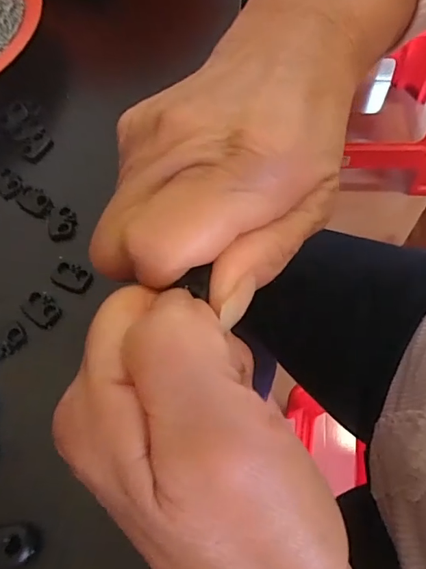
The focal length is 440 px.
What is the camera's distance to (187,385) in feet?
0.312

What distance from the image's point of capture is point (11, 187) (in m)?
0.234

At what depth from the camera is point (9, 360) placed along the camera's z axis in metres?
0.192

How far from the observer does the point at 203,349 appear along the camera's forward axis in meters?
0.100

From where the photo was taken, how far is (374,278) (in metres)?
0.446

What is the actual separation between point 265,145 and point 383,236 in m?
1.056

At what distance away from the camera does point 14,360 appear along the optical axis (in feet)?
0.632

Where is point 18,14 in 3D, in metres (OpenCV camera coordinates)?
(-0.118, -0.164, 0.269)

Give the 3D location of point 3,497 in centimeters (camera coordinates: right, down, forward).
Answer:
(-8.2, 8.4, 17.4)

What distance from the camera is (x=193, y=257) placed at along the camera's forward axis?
0.123 metres

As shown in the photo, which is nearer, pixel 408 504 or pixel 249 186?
pixel 249 186

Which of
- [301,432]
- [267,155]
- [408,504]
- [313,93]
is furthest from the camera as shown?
[301,432]

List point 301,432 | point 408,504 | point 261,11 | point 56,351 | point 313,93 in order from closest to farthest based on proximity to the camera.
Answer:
point 313,93, point 261,11, point 56,351, point 408,504, point 301,432

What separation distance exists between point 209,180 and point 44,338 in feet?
0.388

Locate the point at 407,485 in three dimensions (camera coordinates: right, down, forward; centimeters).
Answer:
(11.3, 11.7, 25.7)

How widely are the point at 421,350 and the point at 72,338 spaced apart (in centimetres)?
24.0

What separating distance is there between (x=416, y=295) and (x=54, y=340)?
0.352m

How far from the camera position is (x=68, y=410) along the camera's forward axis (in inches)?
4.19

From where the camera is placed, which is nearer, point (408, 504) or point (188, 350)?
point (188, 350)

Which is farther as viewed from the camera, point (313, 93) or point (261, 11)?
point (261, 11)

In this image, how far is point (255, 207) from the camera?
0.411ft

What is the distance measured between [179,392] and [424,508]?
217 millimetres

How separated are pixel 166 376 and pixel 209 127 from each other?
0.072 metres
